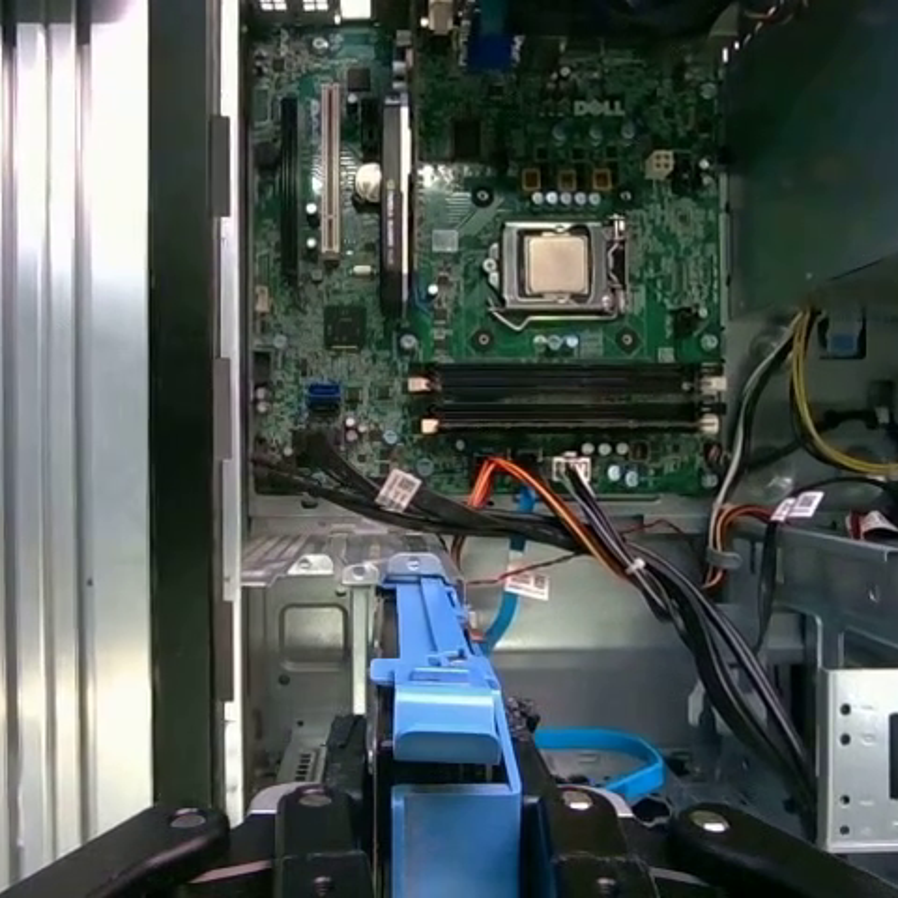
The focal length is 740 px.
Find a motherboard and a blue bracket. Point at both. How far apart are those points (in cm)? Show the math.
Motherboard: pixel (487, 242), depth ≈ 38.2 cm
Blue bracket: pixel (457, 831), depth ≈ 12.4 cm
Difference across the image ≈ 18.0 cm
Depth difference = 38.2 - 12.4 = 25.8 cm
Straight-line distance = sqrt(difference across the image^2 + depth difference^2) = sqrt(18.0^2 + 25.8^2) = 31.5 cm
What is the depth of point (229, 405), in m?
0.23
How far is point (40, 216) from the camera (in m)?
0.40
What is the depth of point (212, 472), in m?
0.23
